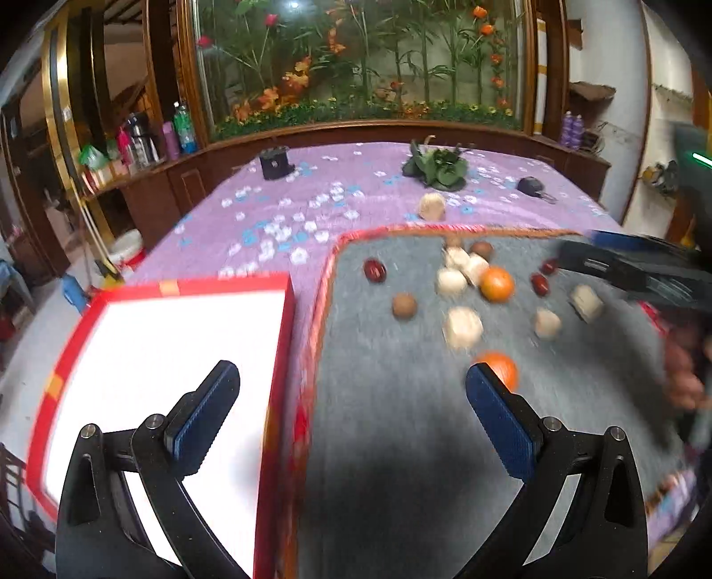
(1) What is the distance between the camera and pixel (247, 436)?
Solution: 15.0 centimetres
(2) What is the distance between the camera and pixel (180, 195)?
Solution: 124.6 centimetres
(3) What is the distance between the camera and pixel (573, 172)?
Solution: 106.4 centimetres
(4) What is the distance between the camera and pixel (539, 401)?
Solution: 15.5 centimetres
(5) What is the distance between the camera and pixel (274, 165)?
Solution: 51.0 centimetres
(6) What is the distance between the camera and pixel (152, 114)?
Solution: 105.9 centimetres
